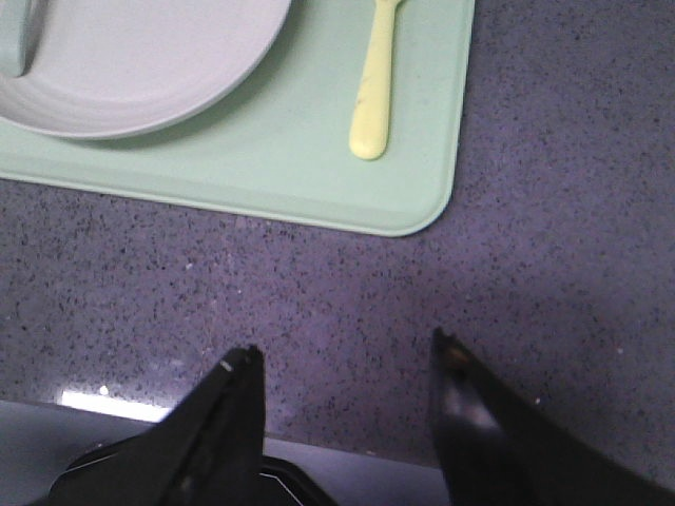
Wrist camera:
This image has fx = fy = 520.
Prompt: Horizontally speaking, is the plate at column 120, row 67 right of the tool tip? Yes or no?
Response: no

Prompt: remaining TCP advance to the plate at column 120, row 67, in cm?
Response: 24.5cm

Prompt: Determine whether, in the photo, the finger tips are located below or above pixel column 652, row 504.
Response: above

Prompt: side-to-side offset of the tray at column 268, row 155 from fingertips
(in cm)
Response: 4.4cm left

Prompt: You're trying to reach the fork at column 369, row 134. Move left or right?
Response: right

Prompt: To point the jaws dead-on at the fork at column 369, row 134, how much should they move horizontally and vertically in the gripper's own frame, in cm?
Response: 1.6cm right, then 2.2cm up

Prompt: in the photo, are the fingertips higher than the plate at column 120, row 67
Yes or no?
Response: no

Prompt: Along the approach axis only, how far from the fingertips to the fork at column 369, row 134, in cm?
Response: 21.1cm

